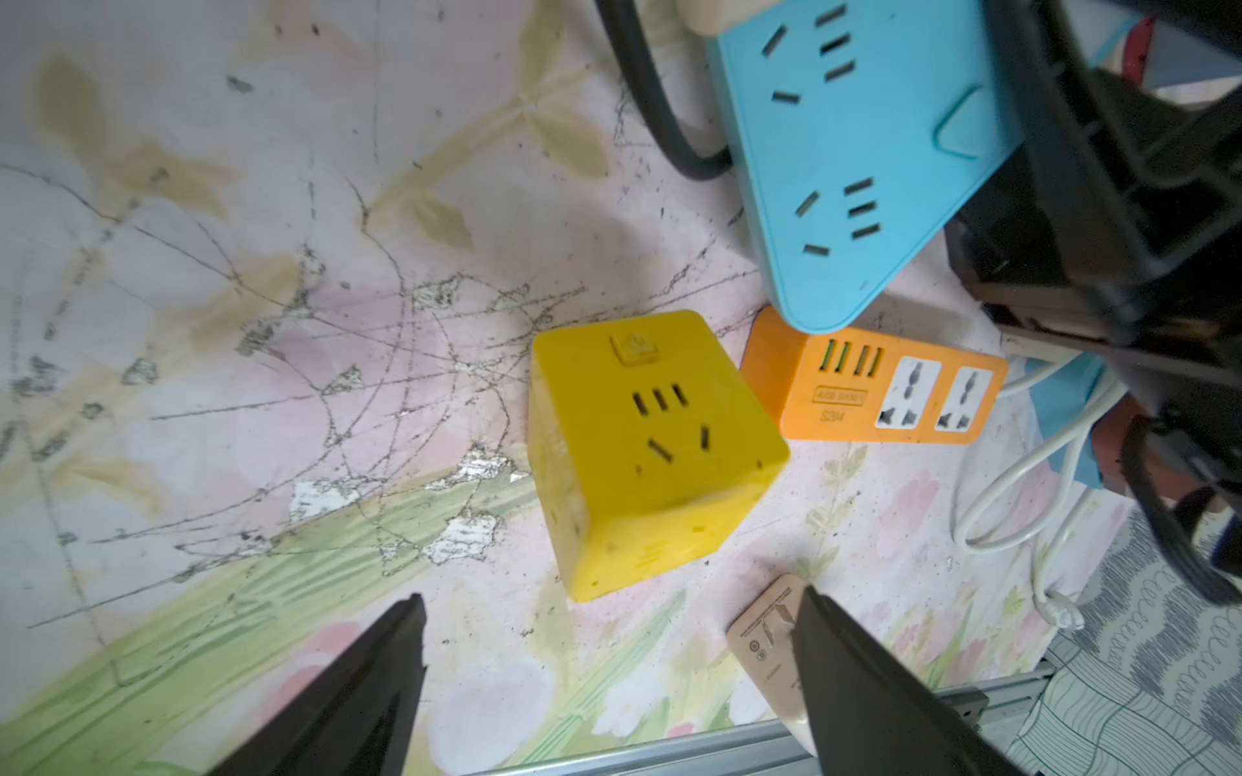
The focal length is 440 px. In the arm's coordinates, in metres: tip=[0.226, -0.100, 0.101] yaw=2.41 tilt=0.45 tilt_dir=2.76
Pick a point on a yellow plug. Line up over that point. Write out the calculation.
Yellow plug: pixel (657, 448)
Where the gripper would land: (523, 453)
Offset right in the image ≈ 0.023 m
Offset up in the image ≈ 0.024 m
Image right, in the arm's axes = (cos(yaw), sin(yaw)) = (cos(2.41), sin(2.41)) = (-0.744, 0.668)
Image up, in the arm's axes = (-sin(yaw), cos(yaw)) = (-0.668, -0.744)
Move = offset right × image right + offset up × image up = 0.023 × (-0.744, 0.668) + 0.024 × (-0.668, -0.744) = (-0.033, -0.002) m
New position = tip + move = (0.226, -0.100) + (-0.033, -0.002) = (0.193, -0.102) m
Length of the move = √((-0.033)² + (-0.002)²) = 0.033 m
Lined up before moving (within 0.02 m)? 0.033 ≥ 0.02, so no
